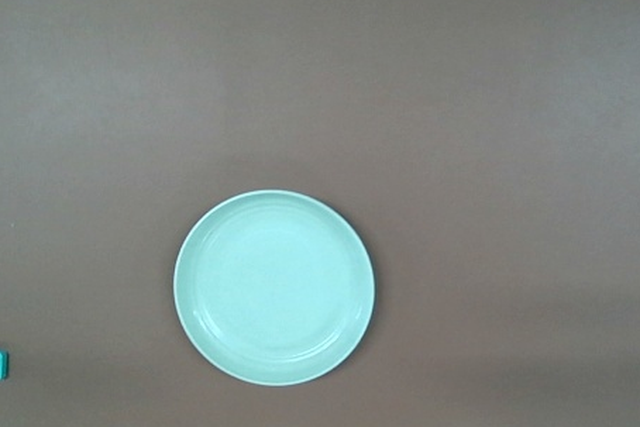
Prompt: Looking at the round mint-green plate located at column 274, row 274, how wide is it? I need it in inches.
Response: About 7.8 inches.

